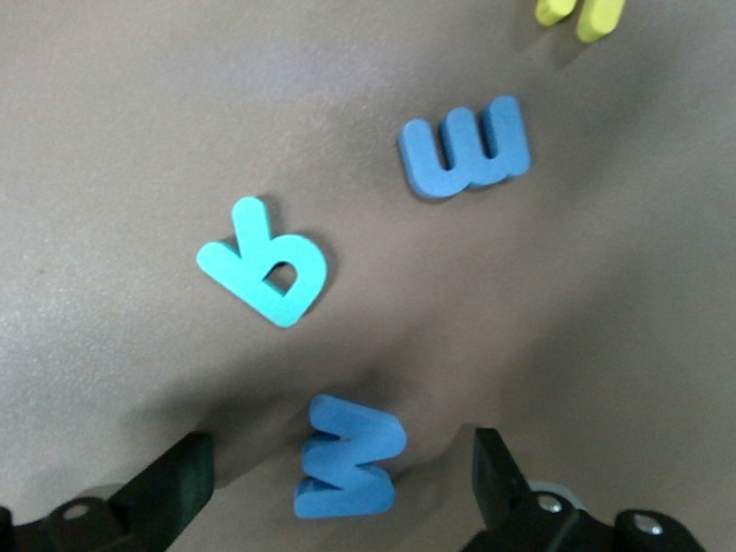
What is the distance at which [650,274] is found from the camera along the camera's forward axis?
0.152 m

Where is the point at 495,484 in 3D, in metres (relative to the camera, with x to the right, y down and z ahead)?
(0.034, 0.057, 0.124)

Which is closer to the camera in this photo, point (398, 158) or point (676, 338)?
point (398, 158)

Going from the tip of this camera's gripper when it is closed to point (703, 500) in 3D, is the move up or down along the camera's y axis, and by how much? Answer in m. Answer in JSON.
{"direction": "down", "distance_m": 0.020}

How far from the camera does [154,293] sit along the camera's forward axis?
0.131 meters

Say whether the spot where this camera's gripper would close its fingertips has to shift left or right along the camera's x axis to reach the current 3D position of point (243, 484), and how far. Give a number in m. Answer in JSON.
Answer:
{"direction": "left", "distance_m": 0.031}

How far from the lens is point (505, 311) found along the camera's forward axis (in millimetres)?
146

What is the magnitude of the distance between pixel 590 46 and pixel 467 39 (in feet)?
0.132

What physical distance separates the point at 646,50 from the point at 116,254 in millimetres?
176

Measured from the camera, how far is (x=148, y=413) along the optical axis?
135mm

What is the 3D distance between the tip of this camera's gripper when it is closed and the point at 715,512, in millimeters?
143

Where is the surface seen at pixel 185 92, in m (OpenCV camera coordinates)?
(-0.053, -0.053, 0.125)

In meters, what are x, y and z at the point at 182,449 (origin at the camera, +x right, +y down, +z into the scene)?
(-0.056, 0.050, 0.132)

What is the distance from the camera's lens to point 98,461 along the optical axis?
0.134 m

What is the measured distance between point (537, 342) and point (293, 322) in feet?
0.266

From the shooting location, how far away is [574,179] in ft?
0.472

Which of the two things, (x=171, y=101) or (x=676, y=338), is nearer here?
(x=171, y=101)

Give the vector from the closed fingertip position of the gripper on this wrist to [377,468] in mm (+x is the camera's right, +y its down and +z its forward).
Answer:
(12, -1, -19)

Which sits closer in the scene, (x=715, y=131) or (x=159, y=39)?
(x=159, y=39)

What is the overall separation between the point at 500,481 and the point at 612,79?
0.418 ft

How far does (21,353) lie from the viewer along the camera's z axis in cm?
12.8

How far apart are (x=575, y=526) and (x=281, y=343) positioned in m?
0.091

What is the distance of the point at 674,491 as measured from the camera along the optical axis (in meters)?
0.164

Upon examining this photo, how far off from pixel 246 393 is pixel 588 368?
0.376 feet

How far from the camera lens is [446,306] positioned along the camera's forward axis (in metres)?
0.143
